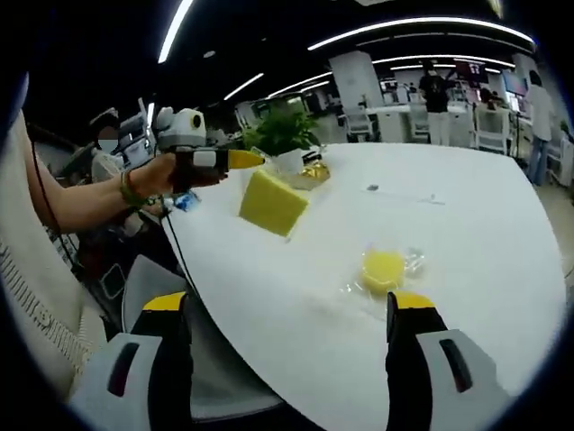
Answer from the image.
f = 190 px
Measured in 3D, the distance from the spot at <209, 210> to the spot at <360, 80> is 5486 mm.
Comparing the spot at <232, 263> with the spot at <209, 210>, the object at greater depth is the spot at <209, 210>.
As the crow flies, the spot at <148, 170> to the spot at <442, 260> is 556 mm.
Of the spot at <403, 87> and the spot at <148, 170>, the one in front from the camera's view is the spot at <148, 170>.
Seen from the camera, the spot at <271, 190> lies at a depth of 260 mm.
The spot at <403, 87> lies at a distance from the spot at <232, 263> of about 6109 mm.
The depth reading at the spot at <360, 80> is 4062 mm.
